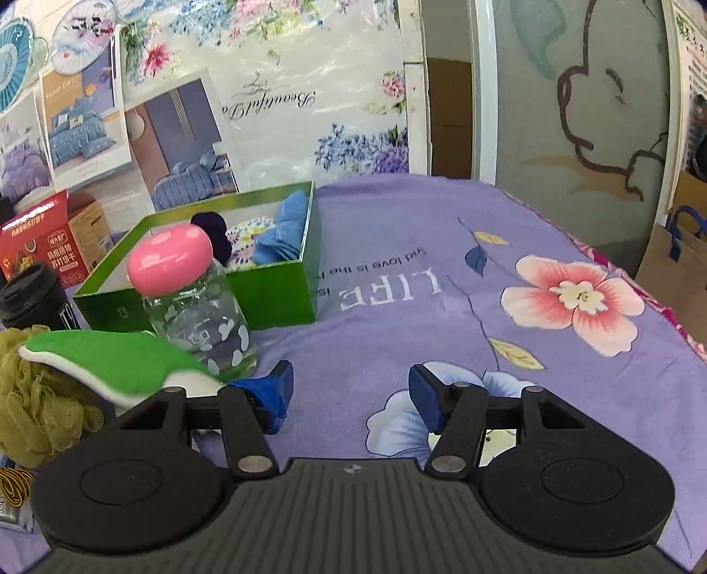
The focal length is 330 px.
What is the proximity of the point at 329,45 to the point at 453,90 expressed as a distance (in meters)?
0.24

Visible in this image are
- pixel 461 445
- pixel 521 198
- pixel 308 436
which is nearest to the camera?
pixel 461 445

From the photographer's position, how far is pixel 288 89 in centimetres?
44.6

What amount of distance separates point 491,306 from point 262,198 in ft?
1.07

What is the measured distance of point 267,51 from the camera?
0.40 metres

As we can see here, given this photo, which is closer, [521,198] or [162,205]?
[162,205]

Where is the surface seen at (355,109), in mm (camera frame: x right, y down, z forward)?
(2, -291, 484)

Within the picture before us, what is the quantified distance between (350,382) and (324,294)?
0.12 meters

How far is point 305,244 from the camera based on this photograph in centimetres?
29.2

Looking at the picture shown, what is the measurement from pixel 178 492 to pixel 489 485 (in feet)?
0.17

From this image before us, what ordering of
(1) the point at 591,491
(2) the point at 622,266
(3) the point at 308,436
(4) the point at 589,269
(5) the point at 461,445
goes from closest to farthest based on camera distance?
(1) the point at 591,491 < (5) the point at 461,445 < (3) the point at 308,436 < (4) the point at 589,269 < (2) the point at 622,266

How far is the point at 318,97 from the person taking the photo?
46.2 centimetres

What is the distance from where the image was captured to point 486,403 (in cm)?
8.4

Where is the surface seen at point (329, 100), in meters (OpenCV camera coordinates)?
(-0.040, -0.300, 0.468)

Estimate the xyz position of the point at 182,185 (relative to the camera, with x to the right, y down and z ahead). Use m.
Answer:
(-0.298, -0.179, 0.499)

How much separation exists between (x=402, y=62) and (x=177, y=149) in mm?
403

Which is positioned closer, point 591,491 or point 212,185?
point 591,491

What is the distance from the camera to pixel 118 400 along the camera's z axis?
0.417ft

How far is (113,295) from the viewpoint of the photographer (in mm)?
266

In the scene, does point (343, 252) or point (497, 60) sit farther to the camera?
point (497, 60)

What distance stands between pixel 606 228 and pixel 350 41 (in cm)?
81.3

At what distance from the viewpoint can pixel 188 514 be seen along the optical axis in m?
0.04

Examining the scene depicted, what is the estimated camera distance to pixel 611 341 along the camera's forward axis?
22.5cm
